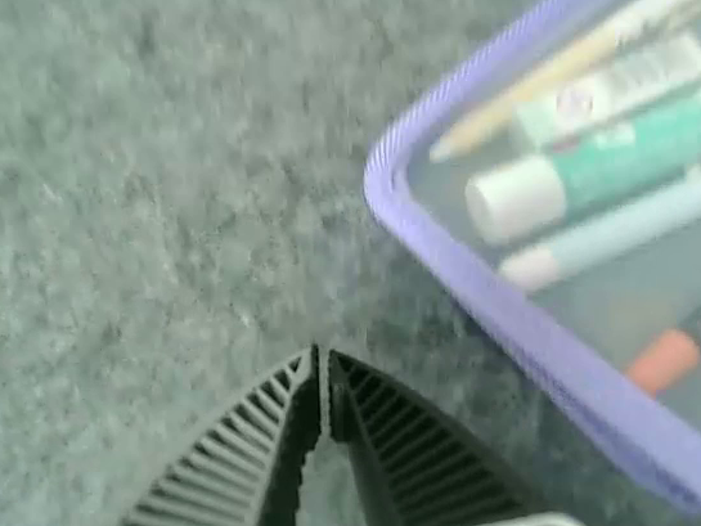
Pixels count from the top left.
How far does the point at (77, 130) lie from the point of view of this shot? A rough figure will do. Approximately 20 cm.
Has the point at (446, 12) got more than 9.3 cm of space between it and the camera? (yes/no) Yes.
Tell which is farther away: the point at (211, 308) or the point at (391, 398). The point at (211, 308).
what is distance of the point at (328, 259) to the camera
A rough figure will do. Approximately 18 cm.
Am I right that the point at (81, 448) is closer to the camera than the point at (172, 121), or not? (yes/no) Yes.
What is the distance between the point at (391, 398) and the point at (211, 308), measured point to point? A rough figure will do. Approximately 8 cm.
